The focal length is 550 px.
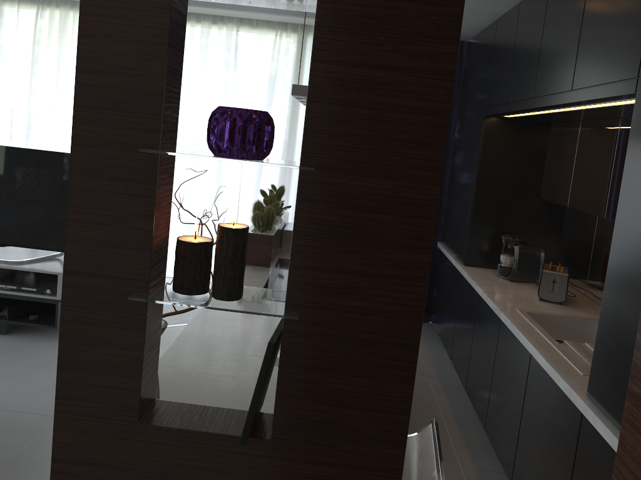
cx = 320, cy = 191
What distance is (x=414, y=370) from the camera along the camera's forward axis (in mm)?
1102

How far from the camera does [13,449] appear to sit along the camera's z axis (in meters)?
2.57

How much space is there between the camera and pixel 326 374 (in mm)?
1109

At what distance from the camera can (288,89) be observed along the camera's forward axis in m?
5.07

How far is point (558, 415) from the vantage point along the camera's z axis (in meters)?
2.23

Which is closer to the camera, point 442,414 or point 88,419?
point 88,419

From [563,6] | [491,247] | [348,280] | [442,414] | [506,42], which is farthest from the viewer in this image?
[491,247]

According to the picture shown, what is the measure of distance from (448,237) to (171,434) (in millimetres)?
3828

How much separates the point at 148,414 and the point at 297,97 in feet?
7.23

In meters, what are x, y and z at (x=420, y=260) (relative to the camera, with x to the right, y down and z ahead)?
(0.19, 0.14, 1.08)

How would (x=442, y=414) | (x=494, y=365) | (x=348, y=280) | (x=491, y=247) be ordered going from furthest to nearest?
1. (x=491, y=247)
2. (x=442, y=414)
3. (x=494, y=365)
4. (x=348, y=280)

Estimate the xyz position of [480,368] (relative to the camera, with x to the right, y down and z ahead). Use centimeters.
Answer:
(97, 108, 337)

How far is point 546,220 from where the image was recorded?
13.2ft

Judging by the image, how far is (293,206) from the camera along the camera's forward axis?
5.12m

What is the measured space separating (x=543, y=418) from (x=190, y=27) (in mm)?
4198

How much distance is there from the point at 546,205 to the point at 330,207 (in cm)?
334

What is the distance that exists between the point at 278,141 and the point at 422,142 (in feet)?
13.4

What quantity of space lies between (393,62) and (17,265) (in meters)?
3.55

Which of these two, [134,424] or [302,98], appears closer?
[134,424]

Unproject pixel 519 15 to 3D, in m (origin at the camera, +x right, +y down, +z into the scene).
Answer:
(1.22, -1.08, 3.39)

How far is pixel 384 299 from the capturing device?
1090mm

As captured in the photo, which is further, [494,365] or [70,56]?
[70,56]

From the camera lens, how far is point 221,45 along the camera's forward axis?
5019mm
